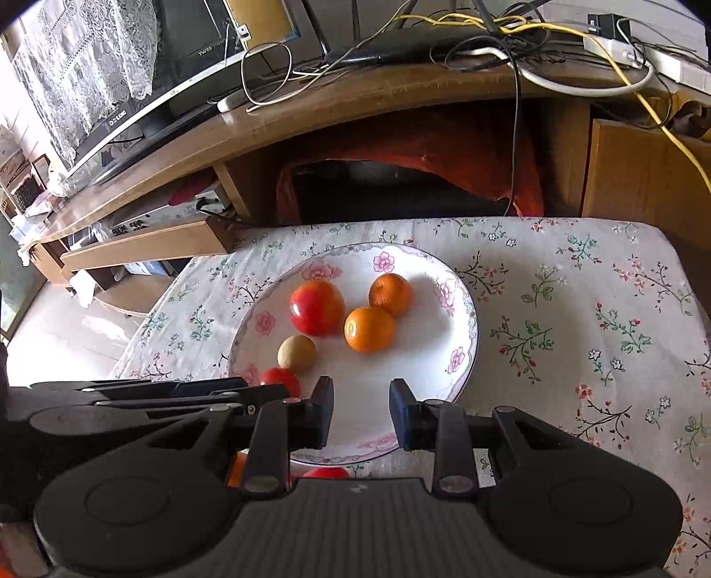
**Question:** Camera-to-television at [181, 55] range? (in millimetres)
**Answer:** About 393 mm

**Question:** Camera-to-long wooden desk at [310, 111] range? (in millimetres)
**Answer:** About 273 mm

**Question:** Camera-to-plate at [467, 311] range? (in millimetres)
**Answer:** About 210 mm

**Question:** Camera-to-pixel [563, 138] range? (in millimetres)
**Answer:** About 300 mm

**Question:** Camera-to-pixel [469, 363] range? (in millimetres)
**Answer:** About 183 mm

**Question:** Camera-to-pixel [641, 269] range? (in millimetres)
**Answer:** About 204 mm

**Question:** Say which is nearer to the lens: pixel [305, 349] or pixel [472, 347].
**Answer:** Pixel [472, 347]

**Question:** In the actual world, pixel [469, 363] is how far from the plate at [467, 311]? (in millimetres)
**Answer:** About 41 mm

